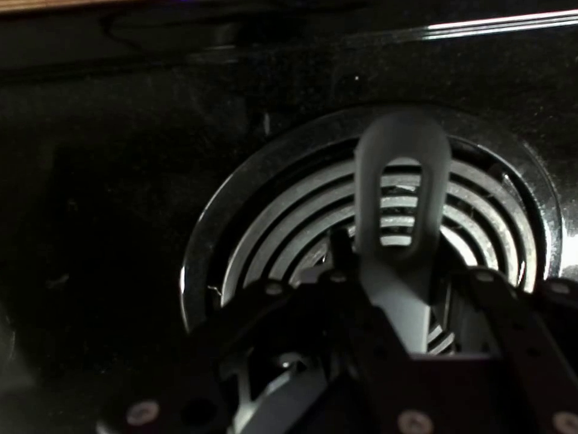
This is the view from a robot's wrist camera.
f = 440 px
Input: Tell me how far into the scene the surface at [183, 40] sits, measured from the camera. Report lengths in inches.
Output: 7.7 in
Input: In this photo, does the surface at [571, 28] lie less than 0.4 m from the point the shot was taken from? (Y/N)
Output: Y
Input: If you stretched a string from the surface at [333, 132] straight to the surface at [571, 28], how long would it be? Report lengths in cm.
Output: 12.4 cm
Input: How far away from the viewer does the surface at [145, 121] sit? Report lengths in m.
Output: 0.211 m
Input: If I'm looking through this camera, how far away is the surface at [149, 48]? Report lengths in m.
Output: 0.196 m
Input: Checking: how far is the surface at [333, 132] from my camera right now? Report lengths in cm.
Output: 21.9 cm
